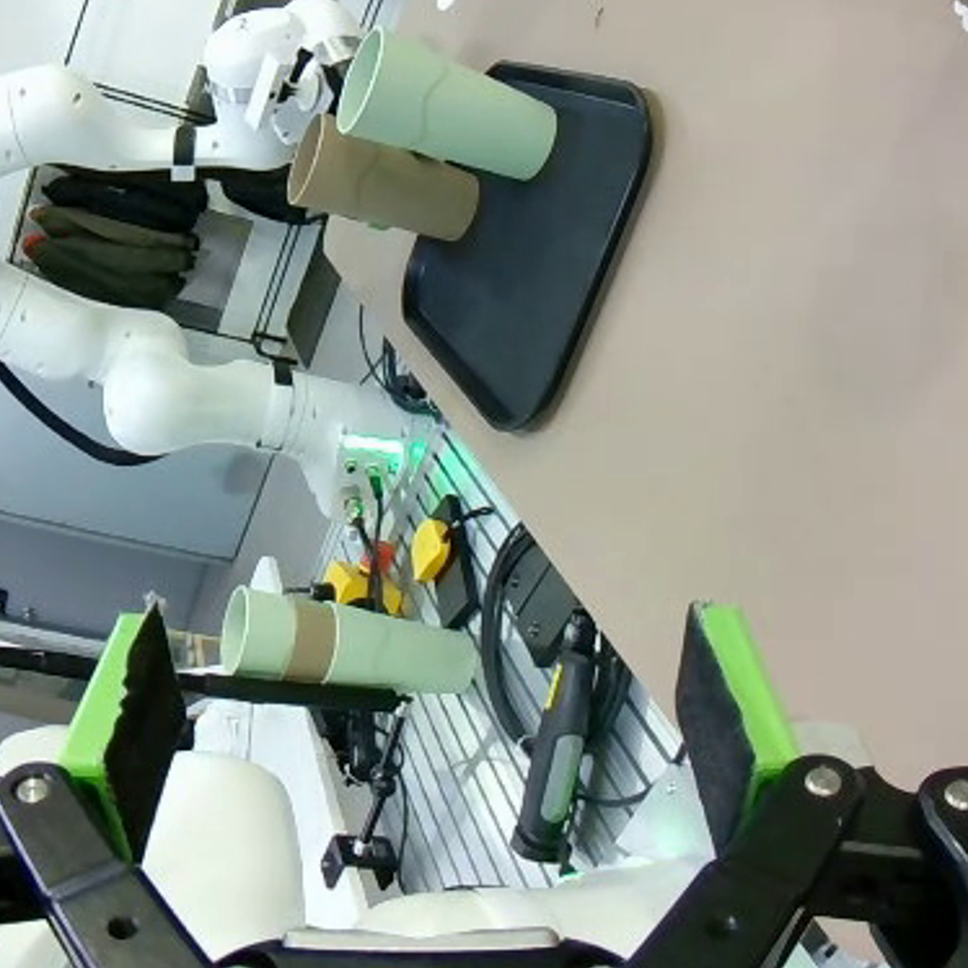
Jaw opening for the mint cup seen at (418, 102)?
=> 74 mm
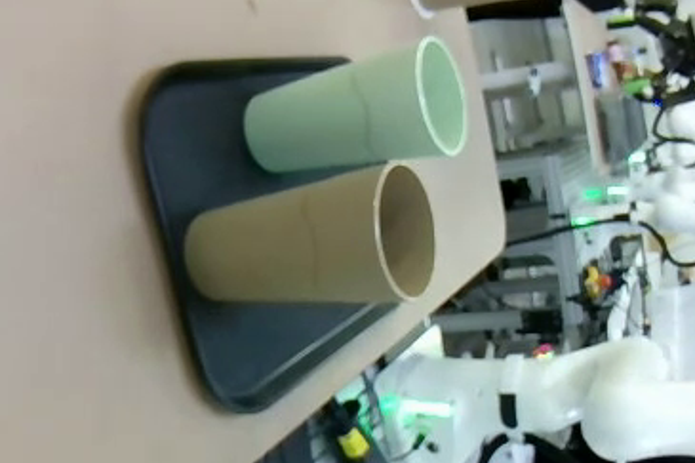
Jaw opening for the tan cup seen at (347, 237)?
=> 73 mm
